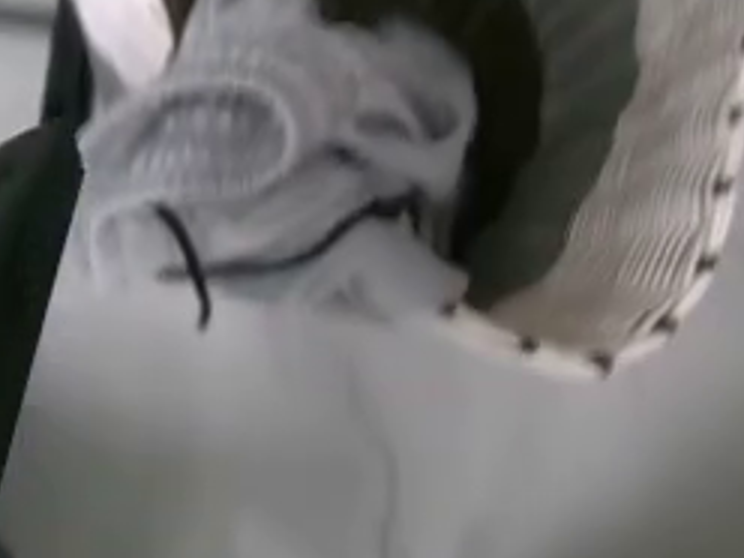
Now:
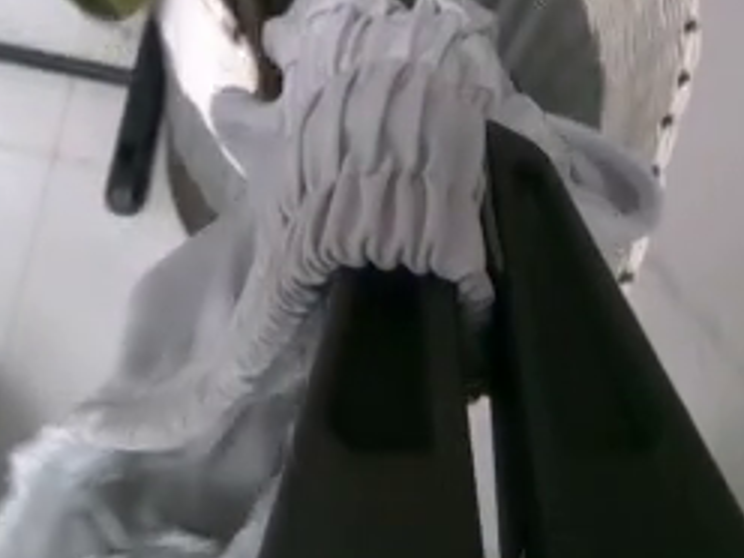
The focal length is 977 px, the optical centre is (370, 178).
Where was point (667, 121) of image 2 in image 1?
out of view
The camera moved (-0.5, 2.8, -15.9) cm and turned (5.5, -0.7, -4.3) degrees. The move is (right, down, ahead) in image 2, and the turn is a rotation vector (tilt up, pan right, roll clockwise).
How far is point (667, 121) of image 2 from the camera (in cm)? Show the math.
Same point in image 1: out of view, so can't triangulate
Depth ≈ 59.2 cm
